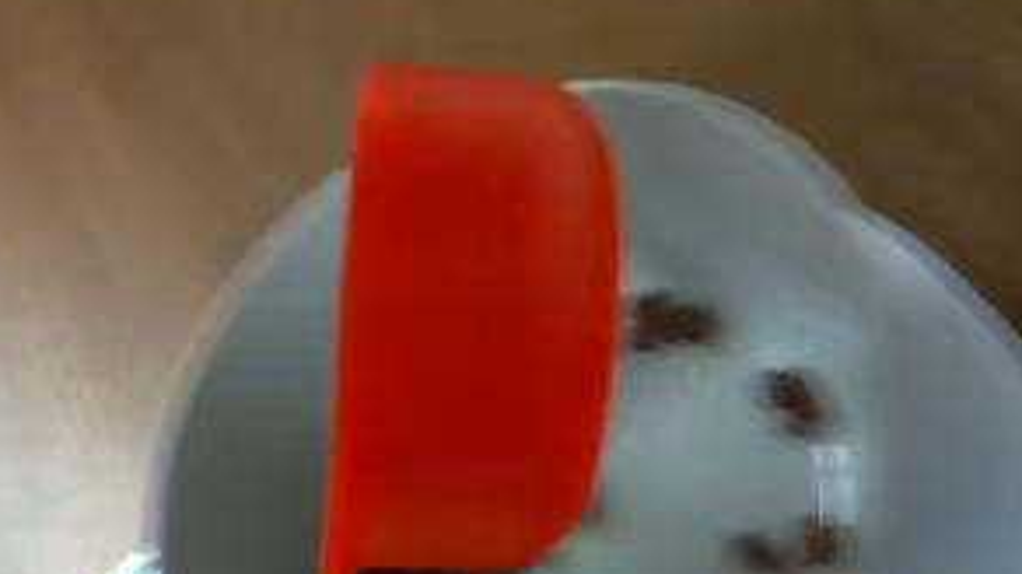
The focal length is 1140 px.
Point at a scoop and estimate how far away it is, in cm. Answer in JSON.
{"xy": [484, 215], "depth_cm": 10.5}
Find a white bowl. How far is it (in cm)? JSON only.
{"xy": [743, 218], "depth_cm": 17.9}
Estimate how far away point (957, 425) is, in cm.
17.3
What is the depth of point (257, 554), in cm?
20.0
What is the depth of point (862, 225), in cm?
14.7
